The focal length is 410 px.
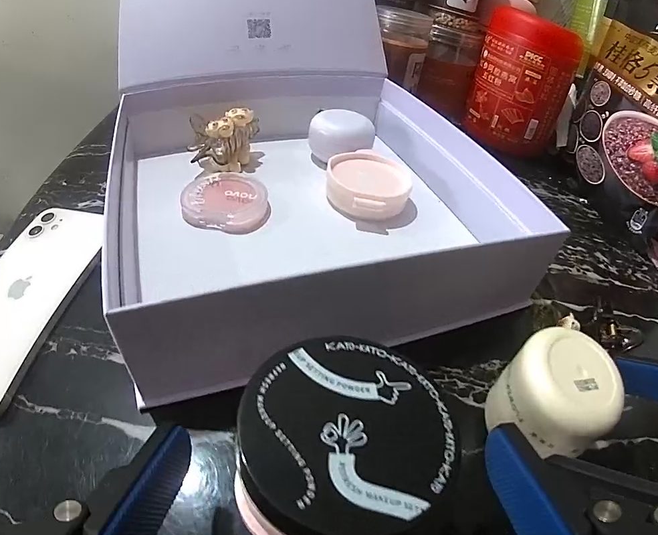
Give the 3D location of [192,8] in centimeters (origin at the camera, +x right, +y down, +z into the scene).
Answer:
(-10.9, -21.1, 27.0)

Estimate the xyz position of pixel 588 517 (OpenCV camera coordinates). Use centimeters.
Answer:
(5.3, 5.0, 6.0)

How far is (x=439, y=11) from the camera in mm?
362

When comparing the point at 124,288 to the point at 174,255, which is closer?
the point at 124,288

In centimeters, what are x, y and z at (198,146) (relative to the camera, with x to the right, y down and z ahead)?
(-10.5, -9.9, 31.1)

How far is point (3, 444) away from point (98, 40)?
559 millimetres

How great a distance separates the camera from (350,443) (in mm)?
104

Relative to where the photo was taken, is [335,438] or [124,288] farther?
[124,288]

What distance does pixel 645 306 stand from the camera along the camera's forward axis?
0.25m

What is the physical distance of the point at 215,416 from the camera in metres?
0.16

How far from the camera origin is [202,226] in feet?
0.79

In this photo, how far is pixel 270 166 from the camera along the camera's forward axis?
0.984 feet

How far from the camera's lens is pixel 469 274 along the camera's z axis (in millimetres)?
181

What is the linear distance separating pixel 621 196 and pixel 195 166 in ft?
1.22

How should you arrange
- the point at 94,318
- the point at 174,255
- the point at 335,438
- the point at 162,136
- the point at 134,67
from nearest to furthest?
1. the point at 335,438
2. the point at 94,318
3. the point at 174,255
4. the point at 134,67
5. the point at 162,136

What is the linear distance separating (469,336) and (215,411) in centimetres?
13.4

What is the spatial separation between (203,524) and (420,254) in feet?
0.44

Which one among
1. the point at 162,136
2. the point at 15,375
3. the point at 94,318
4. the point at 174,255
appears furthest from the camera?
the point at 162,136

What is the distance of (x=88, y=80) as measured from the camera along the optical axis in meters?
0.50

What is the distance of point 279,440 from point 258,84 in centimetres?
27.7

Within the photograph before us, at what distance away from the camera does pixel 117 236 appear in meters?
0.17

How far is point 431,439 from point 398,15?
13.98 inches

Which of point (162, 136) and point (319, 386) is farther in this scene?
point (162, 136)
